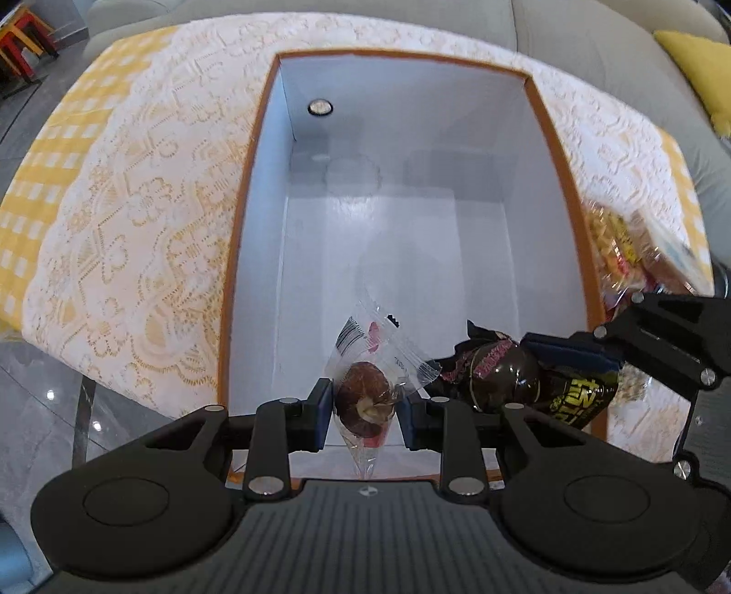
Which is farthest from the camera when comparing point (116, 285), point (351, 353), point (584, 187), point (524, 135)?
point (584, 187)

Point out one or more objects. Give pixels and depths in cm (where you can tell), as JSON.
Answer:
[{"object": "open white box", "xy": [480, 137], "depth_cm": 30.5}, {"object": "clear-wrapped brown pastry", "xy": [363, 398]}, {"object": "lace-covered table", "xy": [137, 206]}]

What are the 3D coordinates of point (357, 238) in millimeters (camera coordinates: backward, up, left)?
(-292, 58, 9)

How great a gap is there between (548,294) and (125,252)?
39.1cm

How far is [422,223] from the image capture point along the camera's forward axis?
0.980ft

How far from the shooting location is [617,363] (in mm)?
127

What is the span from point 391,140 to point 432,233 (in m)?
0.109

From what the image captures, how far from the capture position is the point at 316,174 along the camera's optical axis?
305 millimetres

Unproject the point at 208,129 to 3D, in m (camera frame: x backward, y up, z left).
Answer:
(-0.321, 0.201, 0.181)

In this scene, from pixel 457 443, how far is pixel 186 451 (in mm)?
65

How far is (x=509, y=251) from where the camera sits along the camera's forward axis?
0.975 feet

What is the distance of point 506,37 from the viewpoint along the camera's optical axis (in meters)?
0.419

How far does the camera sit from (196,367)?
0.857 feet

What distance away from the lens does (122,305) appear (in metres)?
0.271

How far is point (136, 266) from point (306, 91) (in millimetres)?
231

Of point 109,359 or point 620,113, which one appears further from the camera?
point 620,113

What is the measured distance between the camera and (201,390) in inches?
10.11

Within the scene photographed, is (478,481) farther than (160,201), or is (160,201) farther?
(160,201)
